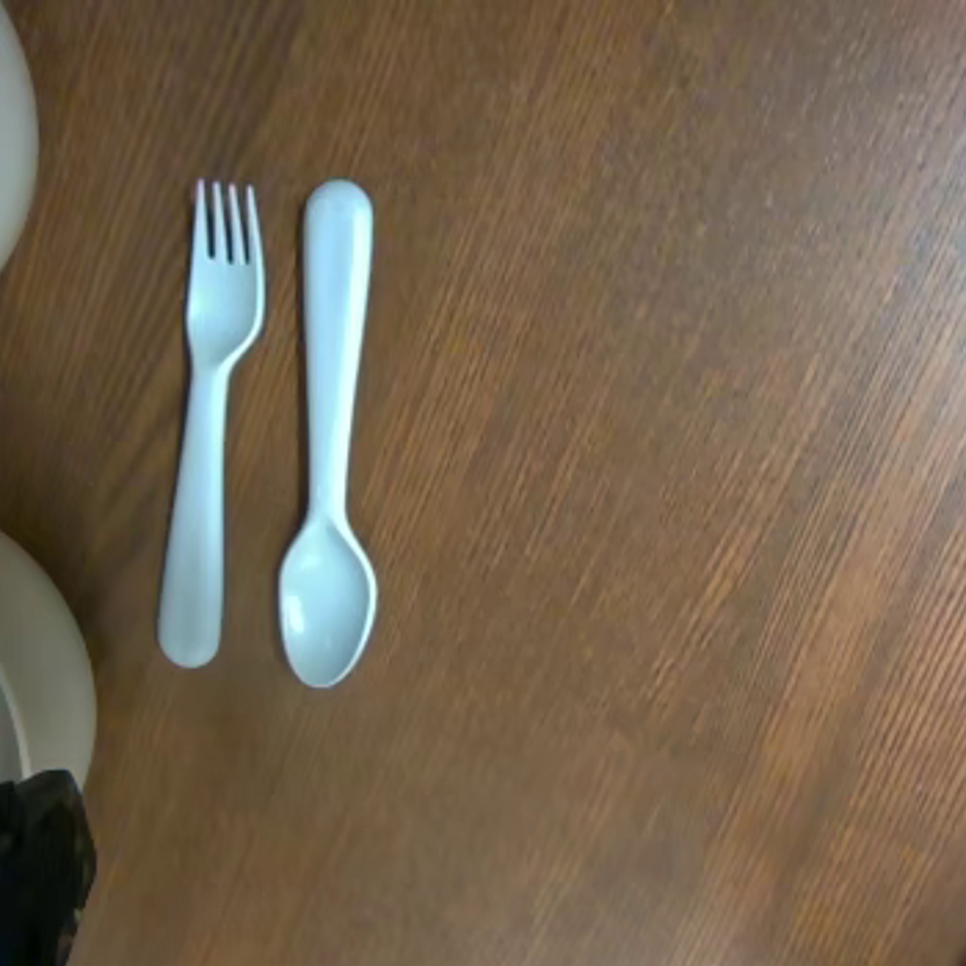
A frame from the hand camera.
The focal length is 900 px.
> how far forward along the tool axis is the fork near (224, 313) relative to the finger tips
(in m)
0.215 meters
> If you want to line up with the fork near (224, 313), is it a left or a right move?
left
